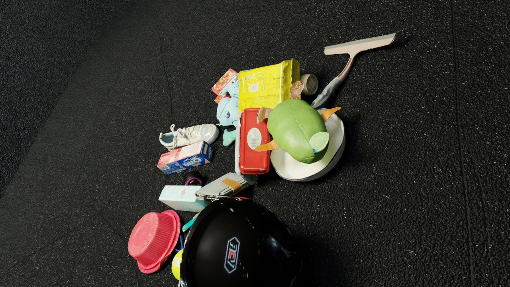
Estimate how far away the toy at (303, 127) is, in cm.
87.1
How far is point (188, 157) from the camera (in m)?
1.177
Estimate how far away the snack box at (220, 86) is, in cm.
129.8
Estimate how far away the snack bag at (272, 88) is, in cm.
106.1
